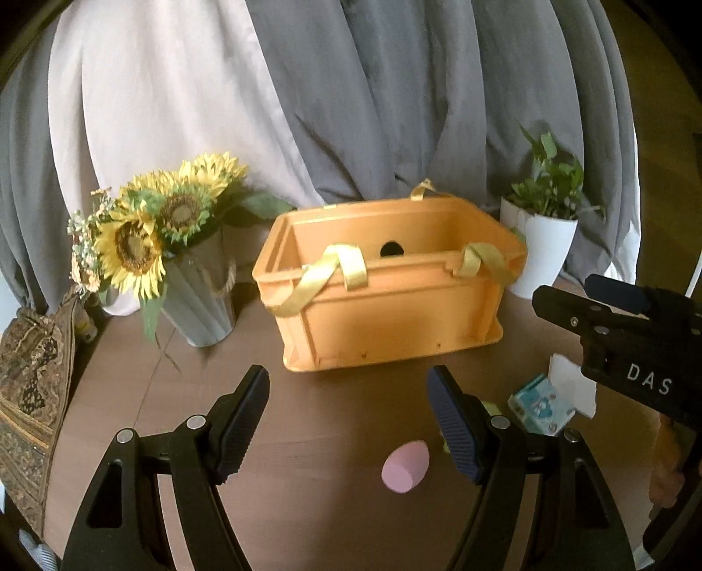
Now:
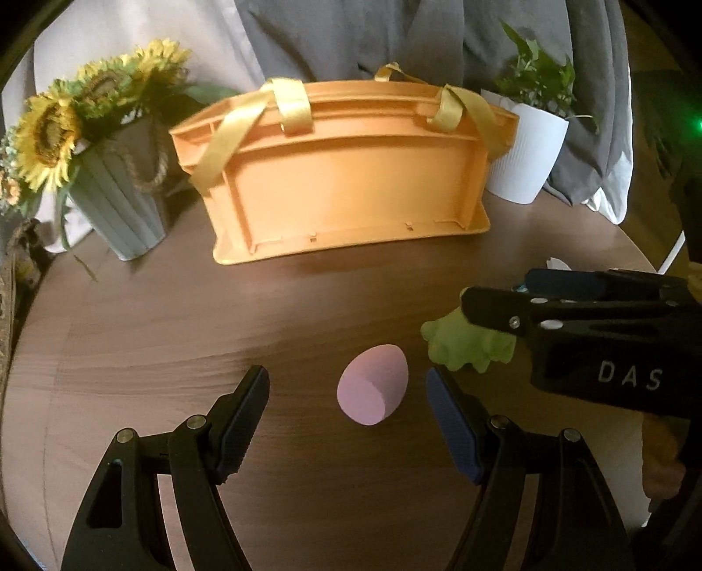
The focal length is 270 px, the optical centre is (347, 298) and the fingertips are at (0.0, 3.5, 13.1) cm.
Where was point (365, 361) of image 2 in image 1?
[401, 452]
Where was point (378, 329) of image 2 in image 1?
[412, 428]
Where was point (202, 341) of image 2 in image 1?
[277, 431]
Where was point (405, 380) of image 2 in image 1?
[427, 462]
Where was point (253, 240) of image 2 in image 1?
[317, 355]
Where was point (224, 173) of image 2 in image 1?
[299, 312]
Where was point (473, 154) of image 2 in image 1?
[489, 288]
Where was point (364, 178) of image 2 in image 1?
[404, 315]
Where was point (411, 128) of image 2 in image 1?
[441, 277]
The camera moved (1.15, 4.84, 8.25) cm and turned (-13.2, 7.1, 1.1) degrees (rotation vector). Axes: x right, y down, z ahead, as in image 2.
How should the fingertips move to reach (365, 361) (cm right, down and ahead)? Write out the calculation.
Same point in image 1: (401, 452)
Lens distortion: too large to triangulate
Depth by eye: about 14.6 cm
Right of the camera = (x - centre x) * depth / focal length = (365 - 347) * 14.6 / 270 = 1.0 cm
Down from the camera = (y - centre y) * depth / focal length = (361 - 298) * 14.6 / 270 = 3.4 cm
From the fingertips = (right, down, depth) - fingertips = (1.0, 3.4, 14.6) - (0.0, 3.5, 13.1) = (1.0, -0.1, 1.5) cm
Between the fingers? maybe
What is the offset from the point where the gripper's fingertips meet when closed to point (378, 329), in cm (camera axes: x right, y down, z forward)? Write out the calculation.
Same point in image 1: (412, 428)
Lens distortion: too large to triangulate
Depth by eye: about 19.7 cm
Right of the camera = (x - centre x) * depth / focal length = (378 - 347) * 19.7 / 270 = 2.3 cm
Down from the camera = (y - centre y) * depth / focal length = (329 - 298) * 19.7 / 270 = 2.3 cm
From the fingertips = (right, down, depth) - fingertips = (2.3, 2.3, 19.7) - (0.0, 3.5, 13.1) = (2.3, -1.2, 6.6) cm
Between the fingers? no
